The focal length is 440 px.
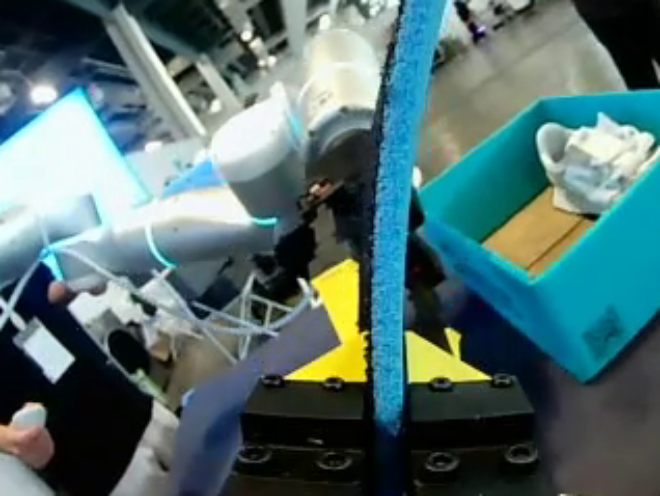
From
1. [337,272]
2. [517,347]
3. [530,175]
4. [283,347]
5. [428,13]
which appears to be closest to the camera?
[428,13]

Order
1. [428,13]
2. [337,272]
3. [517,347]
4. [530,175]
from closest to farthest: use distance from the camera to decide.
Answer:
[428,13]
[337,272]
[517,347]
[530,175]

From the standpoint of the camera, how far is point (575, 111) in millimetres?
544

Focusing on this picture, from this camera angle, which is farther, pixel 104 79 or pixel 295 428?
pixel 104 79

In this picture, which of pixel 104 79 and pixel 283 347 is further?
pixel 104 79

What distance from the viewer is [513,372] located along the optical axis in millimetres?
431

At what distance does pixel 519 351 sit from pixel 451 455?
431 millimetres

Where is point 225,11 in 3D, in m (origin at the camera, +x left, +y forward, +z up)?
(1.943, 6.621, 3.974)

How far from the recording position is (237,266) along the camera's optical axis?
298.1 centimetres

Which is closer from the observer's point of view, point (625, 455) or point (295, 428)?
point (295, 428)

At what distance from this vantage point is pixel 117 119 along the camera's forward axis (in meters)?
6.38

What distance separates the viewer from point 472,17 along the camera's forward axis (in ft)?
20.44

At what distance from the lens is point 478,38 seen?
6.34m

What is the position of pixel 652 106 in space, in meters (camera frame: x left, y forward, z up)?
(-0.376, 0.390, 0.153)

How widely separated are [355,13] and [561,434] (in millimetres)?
7385

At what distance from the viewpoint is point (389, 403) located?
0.09 m

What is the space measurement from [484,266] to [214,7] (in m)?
7.76

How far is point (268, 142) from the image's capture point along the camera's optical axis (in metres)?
0.42

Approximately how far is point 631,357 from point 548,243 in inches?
9.96

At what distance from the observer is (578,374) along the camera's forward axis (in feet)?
1.16

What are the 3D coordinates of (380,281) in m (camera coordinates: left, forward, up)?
(-0.009, 0.079, -0.006)

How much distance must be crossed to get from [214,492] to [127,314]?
3760mm

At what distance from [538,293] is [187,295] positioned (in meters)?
2.66
